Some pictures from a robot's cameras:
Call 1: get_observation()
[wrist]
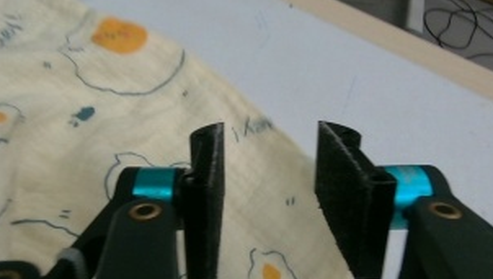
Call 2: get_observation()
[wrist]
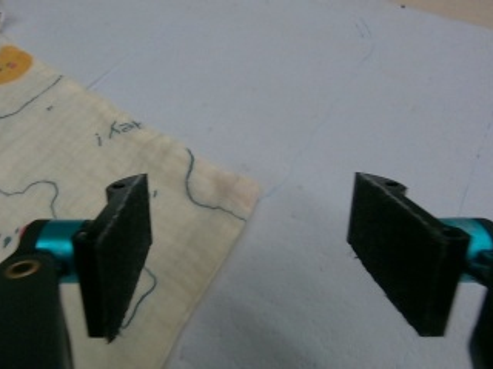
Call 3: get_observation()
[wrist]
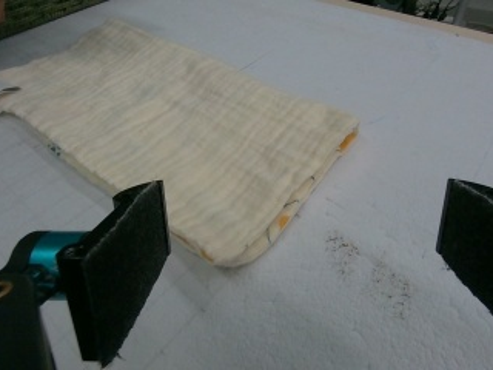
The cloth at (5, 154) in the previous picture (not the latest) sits 17 cm from the camera.
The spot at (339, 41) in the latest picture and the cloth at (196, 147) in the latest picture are 20 cm apart.
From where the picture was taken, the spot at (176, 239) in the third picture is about 18 cm away.
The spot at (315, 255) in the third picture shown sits 17 cm from the camera.
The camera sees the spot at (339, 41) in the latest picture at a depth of 33 cm.
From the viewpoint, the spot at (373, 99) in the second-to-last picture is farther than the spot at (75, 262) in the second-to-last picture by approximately 12 cm.
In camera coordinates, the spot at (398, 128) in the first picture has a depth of 24 cm.
